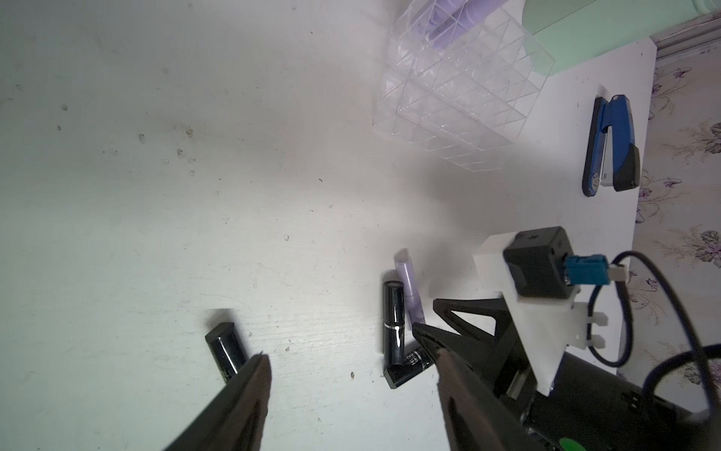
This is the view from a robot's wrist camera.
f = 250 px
Which way should the gripper move sideways to bump into the lilac tube at (471, 14), left or right, from the camera's view?

Right

With y measured upward from the image's bottom edge, which of the lilac tube at (471, 14) or the black lipstick tube at (394, 314) comes first when sorting by y ascending?

The black lipstick tube

